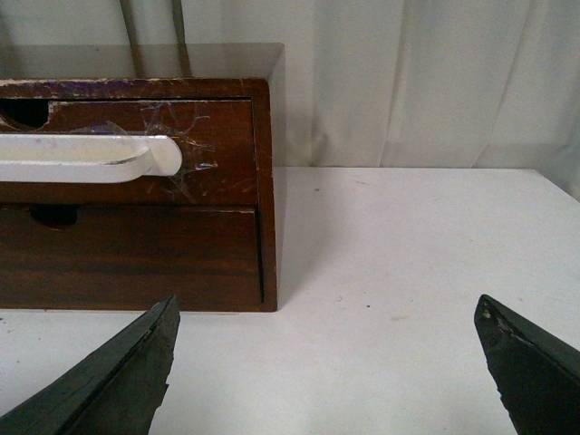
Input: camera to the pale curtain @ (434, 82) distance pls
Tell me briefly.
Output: Roughly 55.4cm from the viewpoint.
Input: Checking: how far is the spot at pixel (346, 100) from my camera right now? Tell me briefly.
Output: Maybe 57.7cm.
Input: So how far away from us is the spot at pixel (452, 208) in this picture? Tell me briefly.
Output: About 52.8cm.
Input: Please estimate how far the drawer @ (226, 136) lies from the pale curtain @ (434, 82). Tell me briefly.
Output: It comes to 43.1cm.
